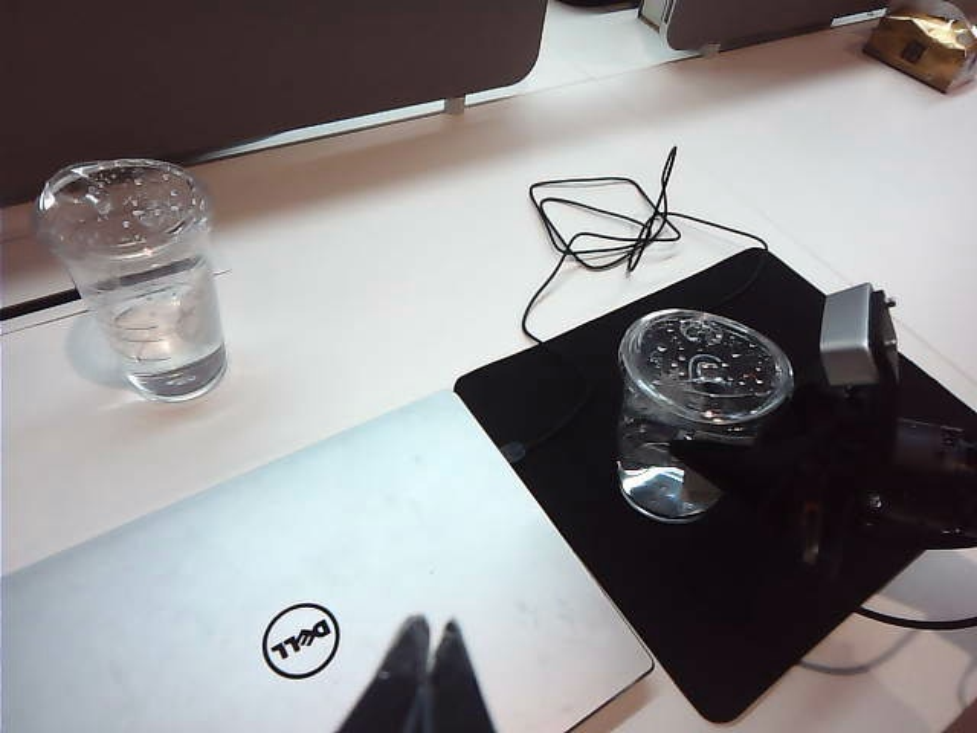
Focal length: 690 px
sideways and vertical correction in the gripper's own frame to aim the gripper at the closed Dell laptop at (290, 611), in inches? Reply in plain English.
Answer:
The gripper should go 4.4 inches left and 9.0 inches down.
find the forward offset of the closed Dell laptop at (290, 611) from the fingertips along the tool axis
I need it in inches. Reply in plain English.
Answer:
8.3 inches.
